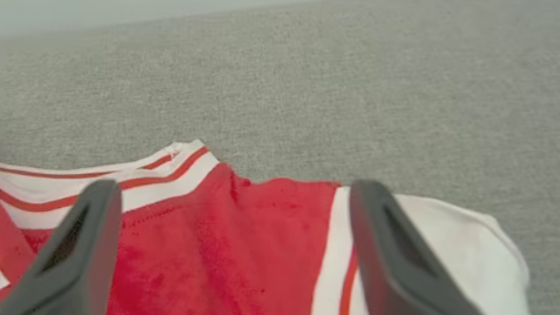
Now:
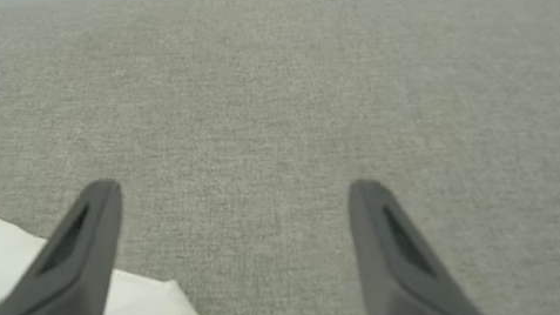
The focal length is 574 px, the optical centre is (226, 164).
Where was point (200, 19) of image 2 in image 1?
[177, 44]
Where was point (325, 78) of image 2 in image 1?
[291, 93]
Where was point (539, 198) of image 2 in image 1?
[479, 190]
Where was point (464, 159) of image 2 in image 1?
[414, 159]
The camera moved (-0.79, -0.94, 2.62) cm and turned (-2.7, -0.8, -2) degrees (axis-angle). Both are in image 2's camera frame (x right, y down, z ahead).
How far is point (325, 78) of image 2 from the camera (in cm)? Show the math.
In image 1: (291, 93)
Lens distortion: small
With the camera's turn undone = (291, 93) rotated by (2.7, 0.8, 2) degrees = (303, 68)
Shift in x = 303 - 325 = -22 px
Pixels from centre = 303 - 226 = 77 px
Depth = (focal length · move right - pixels from centre · move ahead) / shift = (574 · (-0.79) - 77 · 2.62) / (-22) = (-453.46 - 201.74) / (-22) = -655.2 / (-22) = 29.8 cm
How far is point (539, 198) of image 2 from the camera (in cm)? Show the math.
In image 1: (479, 190)
Lens distortion: small
With the camera's turn undone = (479, 190) rotated by (2.7, 0.8, 2) degrees = (488, 172)
Shift in x = 488 - 539 = -51 px
Pixels from centre = 488 - 226 = 262 px
Depth = (focal length · move right - pixels from centre · move ahead) / shift = (574 · (-0.79) - 262 · 2.62) / (-51) = (-453.46 - 686.44) / (-51) = -1139.9 / (-51) = 22.4 cm
